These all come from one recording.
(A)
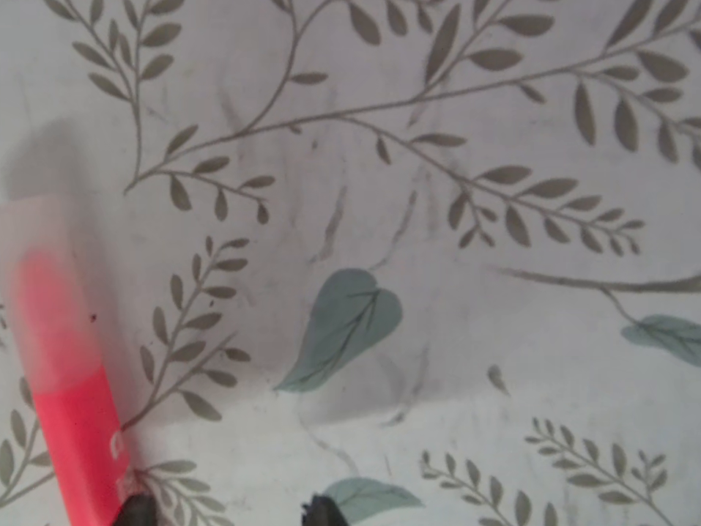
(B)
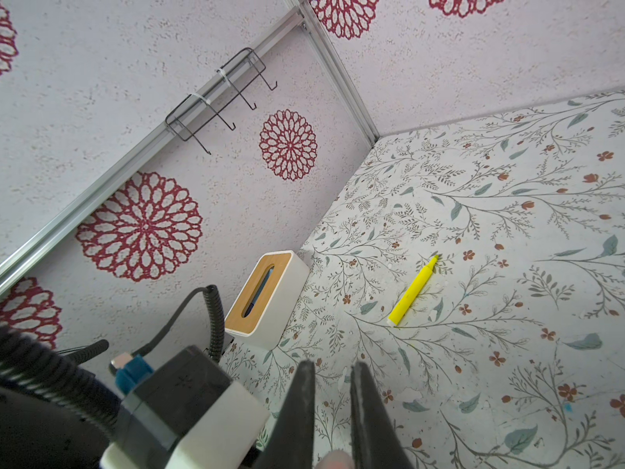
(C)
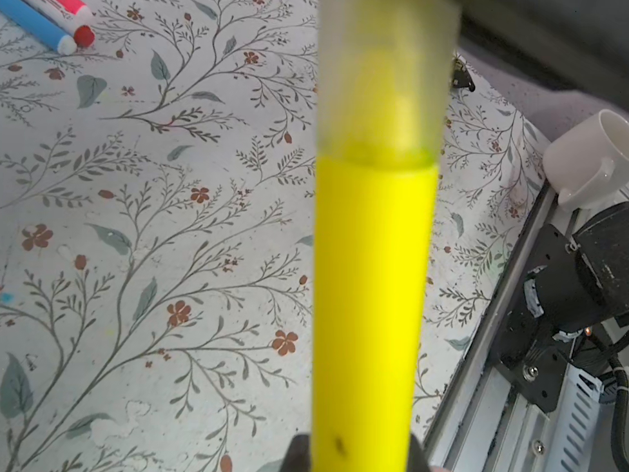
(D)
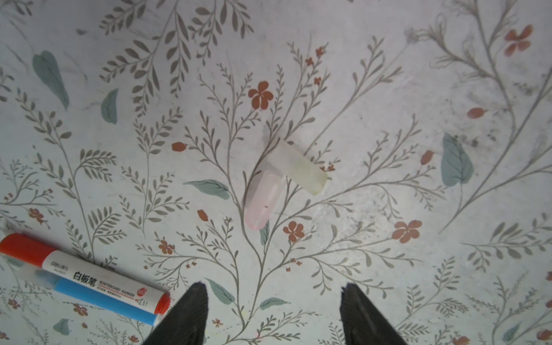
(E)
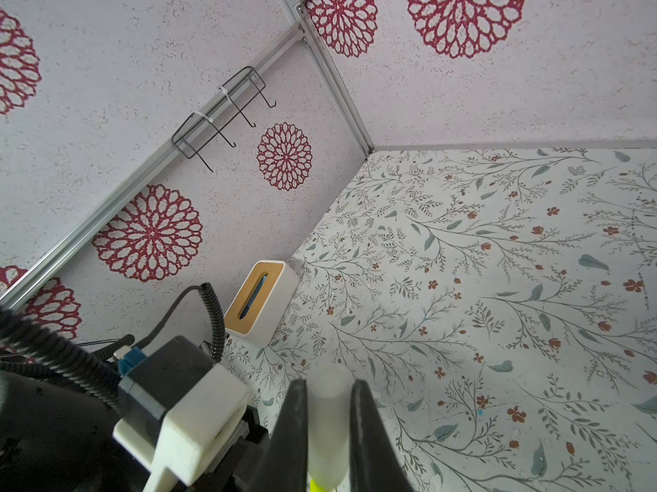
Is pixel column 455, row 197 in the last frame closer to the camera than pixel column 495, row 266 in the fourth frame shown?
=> no
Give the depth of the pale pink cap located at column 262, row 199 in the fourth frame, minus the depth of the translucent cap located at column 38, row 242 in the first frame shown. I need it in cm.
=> 5.4
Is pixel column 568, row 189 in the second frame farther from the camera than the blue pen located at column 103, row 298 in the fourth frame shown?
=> yes
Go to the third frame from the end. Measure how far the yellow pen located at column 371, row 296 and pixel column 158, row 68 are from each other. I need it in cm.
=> 38.6
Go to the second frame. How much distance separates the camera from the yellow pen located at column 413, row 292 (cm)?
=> 37.1
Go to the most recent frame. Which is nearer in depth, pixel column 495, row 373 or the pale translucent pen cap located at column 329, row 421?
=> pale translucent pen cap located at column 329, row 421
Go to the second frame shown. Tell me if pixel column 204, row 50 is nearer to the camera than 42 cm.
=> no
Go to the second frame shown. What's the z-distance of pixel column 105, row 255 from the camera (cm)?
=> 53.4
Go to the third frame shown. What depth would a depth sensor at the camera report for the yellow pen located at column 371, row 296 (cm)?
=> 5.3
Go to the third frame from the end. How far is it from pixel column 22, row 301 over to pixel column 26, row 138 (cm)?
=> 11.0
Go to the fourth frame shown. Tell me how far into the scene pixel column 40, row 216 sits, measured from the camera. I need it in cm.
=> 18.6
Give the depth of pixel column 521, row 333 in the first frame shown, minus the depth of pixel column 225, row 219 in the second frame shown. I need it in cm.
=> -51.8
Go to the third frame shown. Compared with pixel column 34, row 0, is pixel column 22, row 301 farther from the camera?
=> no
